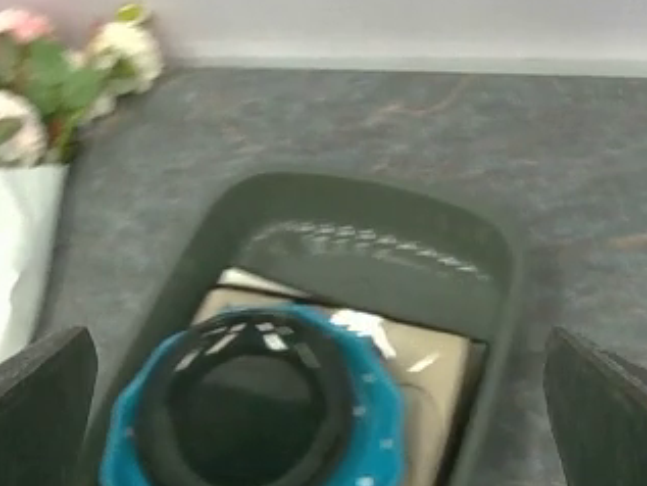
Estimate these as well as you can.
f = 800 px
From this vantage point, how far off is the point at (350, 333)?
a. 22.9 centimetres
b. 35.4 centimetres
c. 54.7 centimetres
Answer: c.
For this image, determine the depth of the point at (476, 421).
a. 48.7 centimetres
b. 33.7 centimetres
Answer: a.
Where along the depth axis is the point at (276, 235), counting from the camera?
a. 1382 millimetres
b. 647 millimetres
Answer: b.
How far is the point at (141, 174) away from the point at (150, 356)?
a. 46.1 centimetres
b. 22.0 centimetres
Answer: b.
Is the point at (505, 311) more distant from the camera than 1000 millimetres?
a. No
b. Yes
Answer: a.
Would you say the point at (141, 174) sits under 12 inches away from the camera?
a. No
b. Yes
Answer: a.
